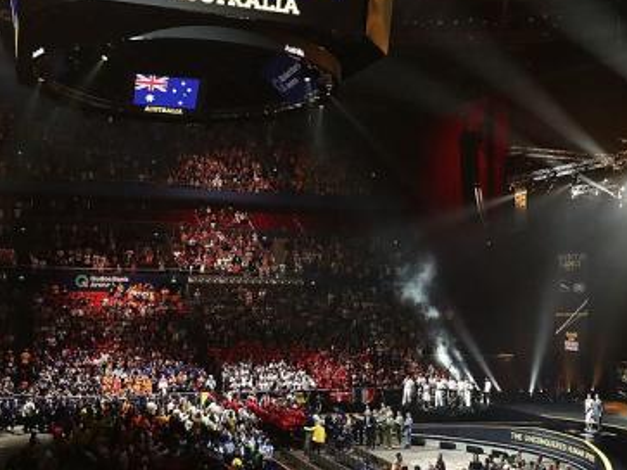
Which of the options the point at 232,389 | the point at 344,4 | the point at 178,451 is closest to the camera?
the point at 344,4

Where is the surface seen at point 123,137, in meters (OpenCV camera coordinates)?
(-8.12, -4.12, 32.90)

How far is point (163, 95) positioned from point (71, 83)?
4.83 feet

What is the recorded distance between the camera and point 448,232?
3295cm

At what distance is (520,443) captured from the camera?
2204 cm

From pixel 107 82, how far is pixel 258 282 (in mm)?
19795

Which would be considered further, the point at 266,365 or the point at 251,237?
the point at 251,237

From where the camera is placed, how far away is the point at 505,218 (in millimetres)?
29492

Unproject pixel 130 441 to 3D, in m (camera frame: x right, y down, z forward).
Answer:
(-4.14, 4.62, 17.28)

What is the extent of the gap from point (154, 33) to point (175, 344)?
2122 cm

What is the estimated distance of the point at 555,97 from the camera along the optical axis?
26578mm

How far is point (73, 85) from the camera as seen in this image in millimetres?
12134

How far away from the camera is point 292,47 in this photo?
9370 millimetres

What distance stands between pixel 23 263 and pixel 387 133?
1628 cm

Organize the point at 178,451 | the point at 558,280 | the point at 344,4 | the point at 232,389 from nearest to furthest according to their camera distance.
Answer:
the point at 344,4 < the point at 178,451 < the point at 232,389 < the point at 558,280

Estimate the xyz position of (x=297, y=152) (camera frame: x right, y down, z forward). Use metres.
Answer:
(-0.79, -3.63, 35.01)

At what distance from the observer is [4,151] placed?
3045cm

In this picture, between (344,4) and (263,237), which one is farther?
(263,237)

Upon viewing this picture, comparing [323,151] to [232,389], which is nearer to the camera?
[232,389]

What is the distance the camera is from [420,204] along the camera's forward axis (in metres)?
33.8

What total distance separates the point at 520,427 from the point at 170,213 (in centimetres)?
1681

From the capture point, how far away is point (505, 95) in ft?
92.8

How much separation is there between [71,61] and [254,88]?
9.51 feet
